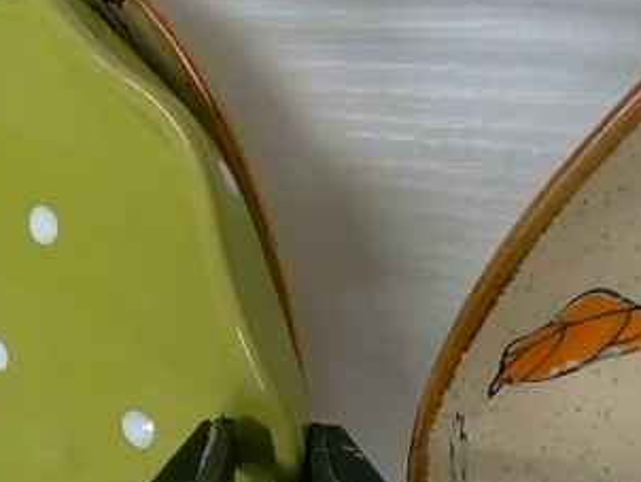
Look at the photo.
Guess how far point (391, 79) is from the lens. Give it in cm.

16.3cm

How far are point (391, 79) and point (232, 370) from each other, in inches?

2.5in

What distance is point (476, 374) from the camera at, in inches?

5.7in

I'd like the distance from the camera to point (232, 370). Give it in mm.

142mm

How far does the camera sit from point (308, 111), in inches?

6.7in

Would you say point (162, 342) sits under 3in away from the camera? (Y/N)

N

